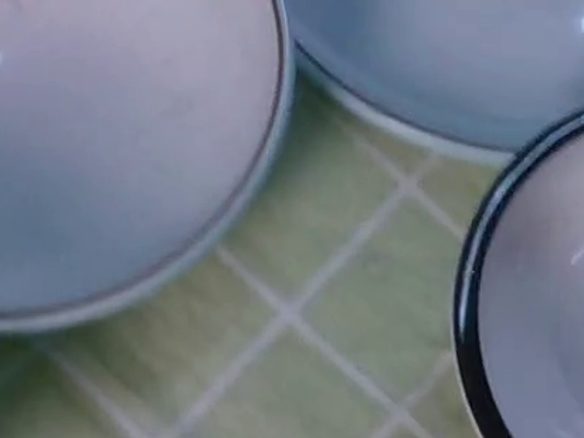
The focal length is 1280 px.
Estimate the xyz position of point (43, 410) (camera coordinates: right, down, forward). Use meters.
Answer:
(-0.061, 0.048, 0.340)

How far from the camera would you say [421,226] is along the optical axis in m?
0.349

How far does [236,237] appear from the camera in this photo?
35.1 centimetres

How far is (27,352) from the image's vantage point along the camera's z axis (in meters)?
0.344

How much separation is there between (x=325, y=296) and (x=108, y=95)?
0.081 meters

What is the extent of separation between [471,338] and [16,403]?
0.122 metres

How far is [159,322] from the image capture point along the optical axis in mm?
346

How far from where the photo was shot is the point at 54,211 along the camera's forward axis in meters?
0.349

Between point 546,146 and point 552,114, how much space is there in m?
0.051

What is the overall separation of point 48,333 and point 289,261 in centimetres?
6.3

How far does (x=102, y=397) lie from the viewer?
340 millimetres

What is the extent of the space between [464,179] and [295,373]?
70mm

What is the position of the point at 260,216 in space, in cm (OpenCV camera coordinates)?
(-0.8, -0.1, 35.2)

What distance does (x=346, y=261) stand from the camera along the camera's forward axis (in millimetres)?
347

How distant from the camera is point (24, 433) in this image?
338mm

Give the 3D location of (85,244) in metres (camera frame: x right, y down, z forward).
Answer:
(-0.052, 0.007, 0.344)

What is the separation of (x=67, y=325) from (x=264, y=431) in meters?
0.056

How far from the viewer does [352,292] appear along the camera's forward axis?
13.57 inches
